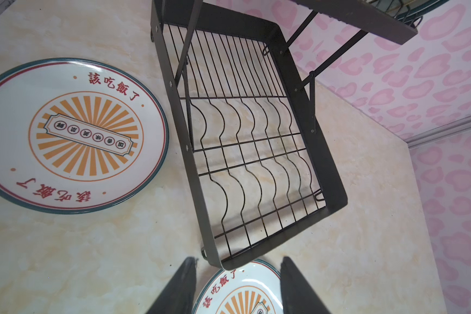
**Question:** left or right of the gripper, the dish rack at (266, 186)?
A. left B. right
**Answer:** B.

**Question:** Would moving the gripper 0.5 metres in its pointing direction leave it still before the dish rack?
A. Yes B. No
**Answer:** B.

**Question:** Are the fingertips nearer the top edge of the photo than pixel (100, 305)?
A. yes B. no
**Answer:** A.

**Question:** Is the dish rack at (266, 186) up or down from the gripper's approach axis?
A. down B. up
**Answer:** A.

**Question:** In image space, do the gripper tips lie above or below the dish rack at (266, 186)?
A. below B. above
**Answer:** A.

